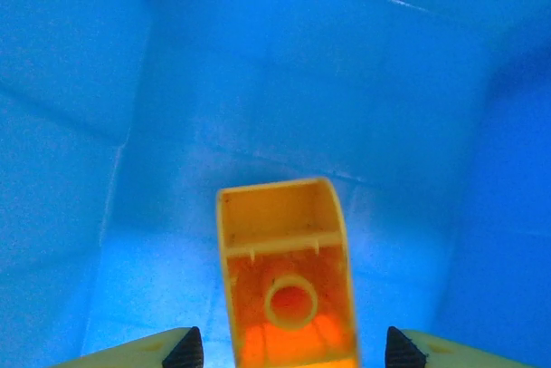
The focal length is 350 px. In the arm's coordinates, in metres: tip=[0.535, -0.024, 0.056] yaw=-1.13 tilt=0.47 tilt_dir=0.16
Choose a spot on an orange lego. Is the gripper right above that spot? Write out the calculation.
Orange lego: at (282, 230)
Where the gripper would land: (280, 308)
Error right in the picture ≈ -0.001 m
Error up in the picture ≈ 0.029 m
Picture right, in the arm's axes = (cos(yaw), sin(yaw)) = (cos(-1.13), sin(-1.13)) = (0.427, -0.904)
Picture up, in the arm's axes = (-sin(yaw), cos(yaw)) = (0.904, 0.427)
Move = error right * picture right + error up * picture up = -0.001 * (0.427, -0.904) + 0.029 * (0.904, 0.427) = (0.026, 0.013) m
New position = tip + move = (0.535, -0.024) + (0.026, 0.013) = (0.561, -0.011) m
Distance to move = sqrt(0.026^2 + 0.013^2) = 0.029 m
Lined up (within 0.02 m)? 0.029 >= 0.02, so no
